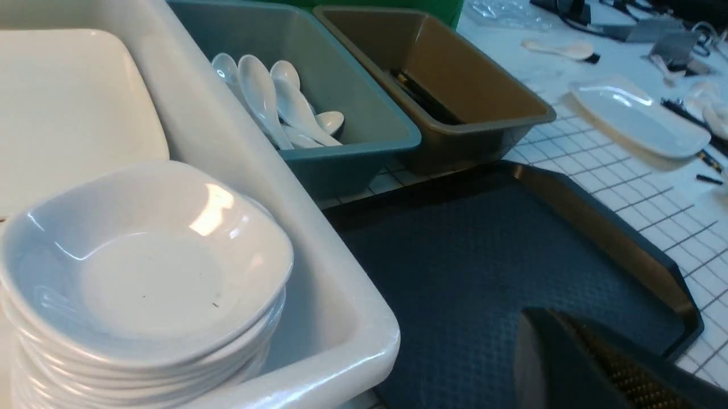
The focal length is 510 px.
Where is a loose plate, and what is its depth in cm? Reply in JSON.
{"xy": [637, 116], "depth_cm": 93.8}
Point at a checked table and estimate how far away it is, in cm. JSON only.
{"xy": [603, 175], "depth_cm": 76.8}
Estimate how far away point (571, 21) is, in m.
1.293
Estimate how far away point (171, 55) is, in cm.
42.2
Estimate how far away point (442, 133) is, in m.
0.558
